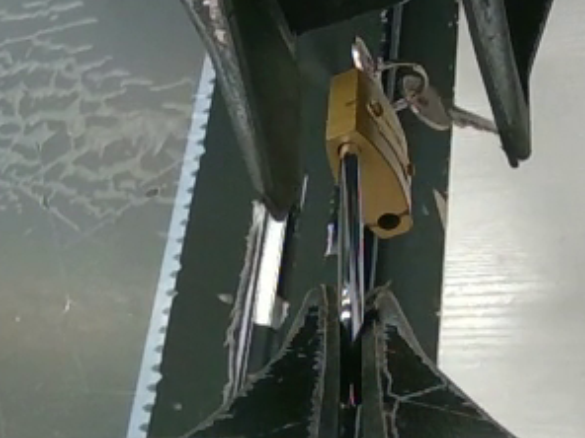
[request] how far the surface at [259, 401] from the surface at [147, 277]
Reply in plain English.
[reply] distance from the surface at [259, 401] to the surface at [147, 277] is roughly 0.380 m
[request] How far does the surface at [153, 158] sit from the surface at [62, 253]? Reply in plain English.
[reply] The distance of the surface at [62, 253] from the surface at [153, 158] is about 0.084 m.
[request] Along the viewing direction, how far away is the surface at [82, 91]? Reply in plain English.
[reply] The surface at [82, 91] sits 0.557 m from the camera.
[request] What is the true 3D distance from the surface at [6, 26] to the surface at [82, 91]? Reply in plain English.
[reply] The real-world distance between the surface at [6, 26] and the surface at [82, 91] is approximately 0.126 m.
